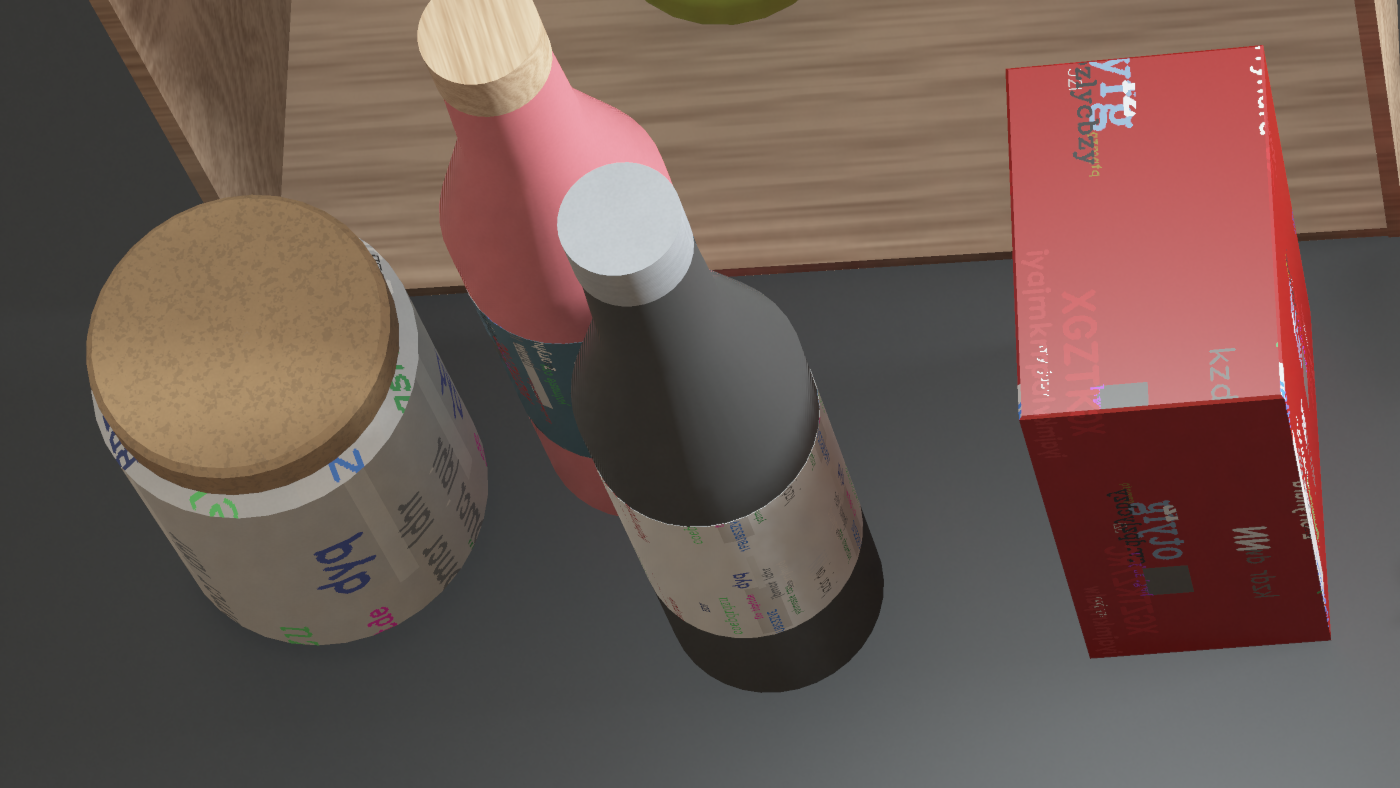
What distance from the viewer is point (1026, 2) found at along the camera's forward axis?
1.60 m

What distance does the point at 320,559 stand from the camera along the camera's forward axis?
1.50 meters

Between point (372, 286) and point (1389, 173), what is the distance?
27.7cm

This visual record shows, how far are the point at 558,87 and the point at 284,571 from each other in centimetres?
18.8

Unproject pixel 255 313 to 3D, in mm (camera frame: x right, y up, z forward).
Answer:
(-116, 21, 1472)

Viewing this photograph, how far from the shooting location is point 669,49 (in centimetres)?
161.0

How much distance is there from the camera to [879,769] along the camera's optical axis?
1513 millimetres

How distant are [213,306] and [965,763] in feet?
0.77

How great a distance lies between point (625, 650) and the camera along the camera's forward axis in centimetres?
154.0

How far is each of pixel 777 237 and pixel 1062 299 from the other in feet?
0.68

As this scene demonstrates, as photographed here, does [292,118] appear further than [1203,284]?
Yes

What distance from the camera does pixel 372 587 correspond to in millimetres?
1524

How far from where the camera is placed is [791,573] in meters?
1.46

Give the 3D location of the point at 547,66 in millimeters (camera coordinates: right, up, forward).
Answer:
(-37, 80, 1370)

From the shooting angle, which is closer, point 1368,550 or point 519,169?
point 519,169

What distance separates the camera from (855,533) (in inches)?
58.60

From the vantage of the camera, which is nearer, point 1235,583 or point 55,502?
point 1235,583
